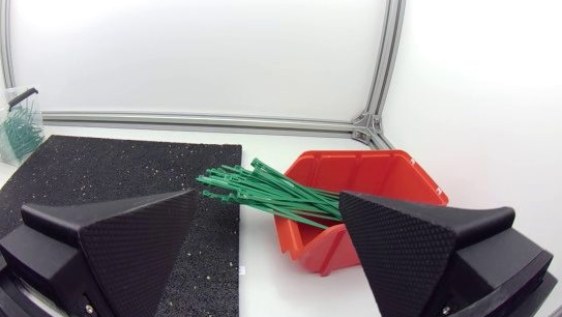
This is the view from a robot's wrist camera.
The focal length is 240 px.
Along the viewing direction, how far away is the surface at [172, 218]? I need it in meters.
It's roughly 0.08 m from the lens.
Which is the far one, the surface at [323, 33] or the surface at [77, 203]?
The farther one is the surface at [323, 33].
Estimate how far the surface at [77, 203] lies from the surface at [172, 218] in the physical scene. I need it in meters.
Looks like 0.41 m.
How far back from the lens is the surface at [106, 159]? I need it in meters.
0.43 m or so.
